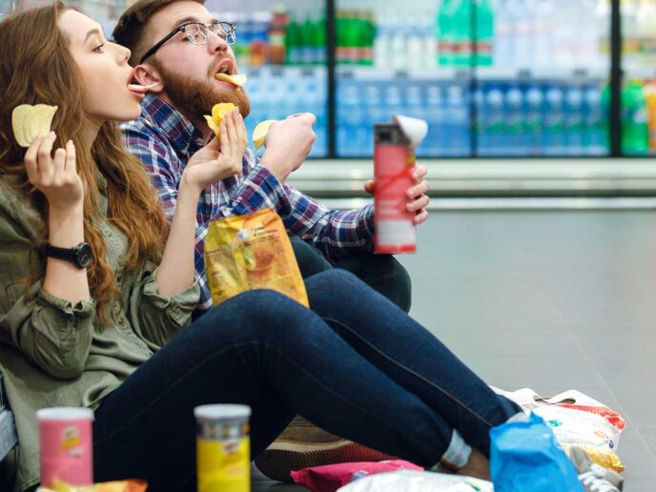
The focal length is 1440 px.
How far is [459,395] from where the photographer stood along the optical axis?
2452 millimetres

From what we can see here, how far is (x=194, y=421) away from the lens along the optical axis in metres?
2.41

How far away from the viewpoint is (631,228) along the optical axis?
6990mm

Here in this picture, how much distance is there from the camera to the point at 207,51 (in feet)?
10.1

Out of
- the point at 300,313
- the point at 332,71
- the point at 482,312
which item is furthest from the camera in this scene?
the point at 332,71

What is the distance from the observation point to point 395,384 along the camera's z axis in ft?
7.95

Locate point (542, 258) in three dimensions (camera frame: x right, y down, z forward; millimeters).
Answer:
(905, 55, 6098)

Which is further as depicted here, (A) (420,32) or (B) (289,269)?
(A) (420,32)

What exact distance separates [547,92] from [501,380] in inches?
198

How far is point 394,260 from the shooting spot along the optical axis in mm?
3241

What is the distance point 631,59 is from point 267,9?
2206mm

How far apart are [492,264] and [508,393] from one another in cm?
255

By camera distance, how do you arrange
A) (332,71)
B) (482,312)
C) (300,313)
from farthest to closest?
(332,71)
(482,312)
(300,313)

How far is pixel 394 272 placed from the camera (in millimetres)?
3231

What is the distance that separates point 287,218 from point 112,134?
0.60m

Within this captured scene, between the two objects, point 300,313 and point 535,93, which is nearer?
point 300,313

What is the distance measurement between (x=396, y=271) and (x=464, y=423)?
2.65ft

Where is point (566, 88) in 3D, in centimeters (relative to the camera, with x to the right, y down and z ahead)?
(144, -95, 870)

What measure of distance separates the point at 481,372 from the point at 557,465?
5.48 feet

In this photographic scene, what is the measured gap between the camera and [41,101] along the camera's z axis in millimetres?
2534

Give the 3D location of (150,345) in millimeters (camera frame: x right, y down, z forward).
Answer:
(-330, 185, 2670)

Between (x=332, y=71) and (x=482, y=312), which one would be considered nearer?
(x=482, y=312)

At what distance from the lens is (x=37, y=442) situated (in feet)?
8.25
